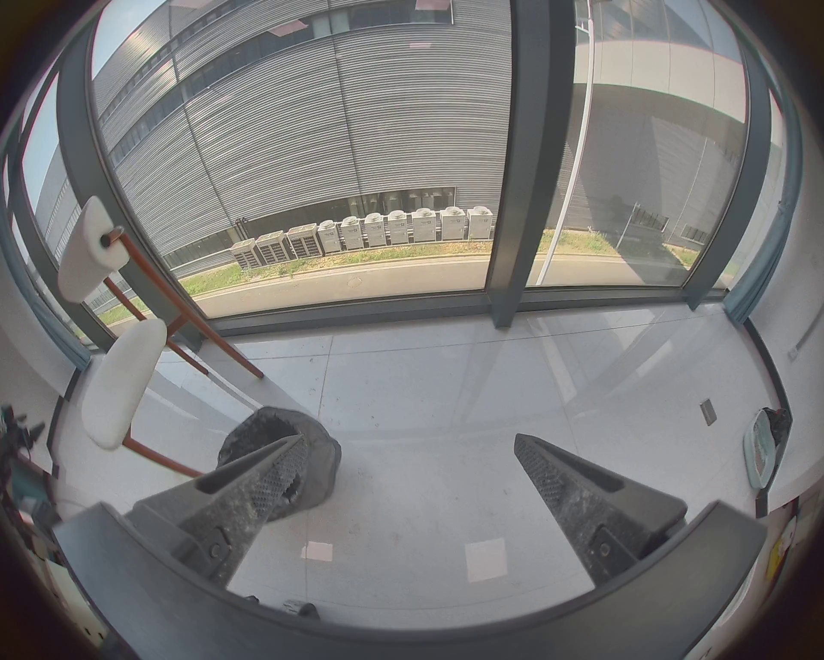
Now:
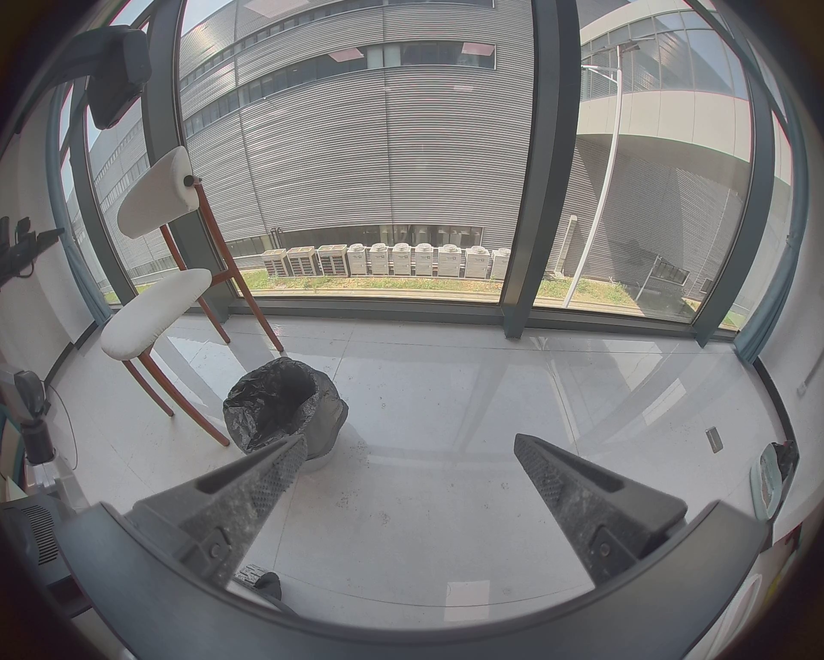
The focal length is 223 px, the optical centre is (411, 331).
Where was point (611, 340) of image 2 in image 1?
[603, 315]
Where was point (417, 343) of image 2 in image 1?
[402, 347]
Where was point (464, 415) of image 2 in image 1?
[460, 423]
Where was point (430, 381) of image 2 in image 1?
[421, 390]
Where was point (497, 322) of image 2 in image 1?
[484, 310]
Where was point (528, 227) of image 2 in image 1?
[512, 210]
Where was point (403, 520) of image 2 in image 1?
[414, 538]
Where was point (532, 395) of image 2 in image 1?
[527, 390]
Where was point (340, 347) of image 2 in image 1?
[321, 363]
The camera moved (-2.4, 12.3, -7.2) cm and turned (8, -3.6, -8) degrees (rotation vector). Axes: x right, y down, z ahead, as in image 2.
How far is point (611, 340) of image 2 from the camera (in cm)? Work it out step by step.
In image 1: (603, 315)
Lens distortion: too large to triangulate
Depth ≈ 86.1 cm
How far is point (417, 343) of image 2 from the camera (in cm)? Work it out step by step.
In image 1: (402, 347)
Lens distortion: small
Corrected for the turn = (402, 347) rotated by (-8, 3.6, 8) degrees = (412, 378)
Parallax in y = 378 - 343 = 35 px
Pixels from centre = 378 - 331 = 47 px
Depth = (focal length × move down - pixels from centre × move ahead) / parallax = (223 × 12.3 - 47 × (-7.2)) / 35 = (2742.9 - (-338.4)) / 35 = 3081.3 / 35 = 88.0 cm
